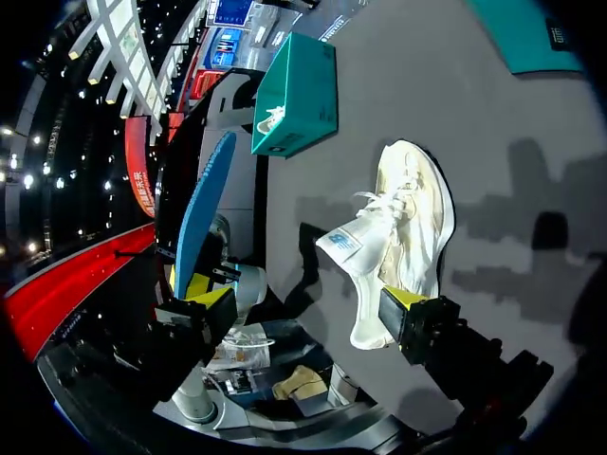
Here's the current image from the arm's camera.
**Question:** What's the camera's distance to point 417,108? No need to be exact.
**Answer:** 25 centimeters

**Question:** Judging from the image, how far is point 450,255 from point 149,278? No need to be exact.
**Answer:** 408 centimeters

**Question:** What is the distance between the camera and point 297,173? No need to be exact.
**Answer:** 67 centimeters

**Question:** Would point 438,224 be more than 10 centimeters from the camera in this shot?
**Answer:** yes

